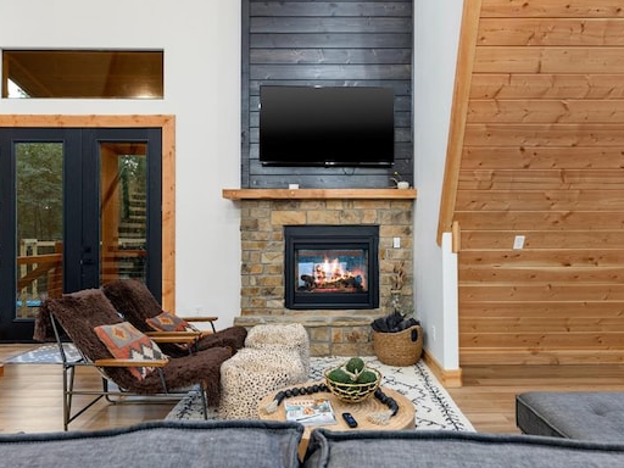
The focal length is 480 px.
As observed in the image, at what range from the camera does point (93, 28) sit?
519 centimetres

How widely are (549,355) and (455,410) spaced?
1568 millimetres

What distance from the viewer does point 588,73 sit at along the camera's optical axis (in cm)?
278

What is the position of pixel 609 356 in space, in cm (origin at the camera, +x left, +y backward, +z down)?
(-266, -420, 109)

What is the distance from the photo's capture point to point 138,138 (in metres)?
5.19

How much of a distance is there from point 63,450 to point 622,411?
2027 mm

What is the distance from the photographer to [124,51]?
5260 millimetres

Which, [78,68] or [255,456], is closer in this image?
[255,456]

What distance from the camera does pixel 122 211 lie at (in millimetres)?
5237

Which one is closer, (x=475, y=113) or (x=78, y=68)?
(x=475, y=113)

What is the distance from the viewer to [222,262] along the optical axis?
5.16 m

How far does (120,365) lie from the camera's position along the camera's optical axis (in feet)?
8.85

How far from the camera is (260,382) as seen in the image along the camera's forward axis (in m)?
2.78

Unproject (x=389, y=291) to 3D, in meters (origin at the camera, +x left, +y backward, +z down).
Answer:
(-0.79, -4.89, 0.59)

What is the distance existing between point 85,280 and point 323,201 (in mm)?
2662

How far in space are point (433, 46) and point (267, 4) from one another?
2.03 meters

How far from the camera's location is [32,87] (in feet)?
17.3

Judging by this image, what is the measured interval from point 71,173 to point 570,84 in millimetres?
4744

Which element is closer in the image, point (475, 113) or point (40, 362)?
point (475, 113)

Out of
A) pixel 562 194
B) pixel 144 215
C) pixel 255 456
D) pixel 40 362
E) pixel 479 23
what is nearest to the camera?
pixel 255 456

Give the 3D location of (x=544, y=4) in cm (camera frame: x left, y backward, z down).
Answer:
(-124, -255, -123)

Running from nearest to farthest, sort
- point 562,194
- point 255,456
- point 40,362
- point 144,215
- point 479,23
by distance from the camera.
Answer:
1. point 255,456
2. point 479,23
3. point 562,194
4. point 40,362
5. point 144,215

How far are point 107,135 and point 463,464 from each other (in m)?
5.30
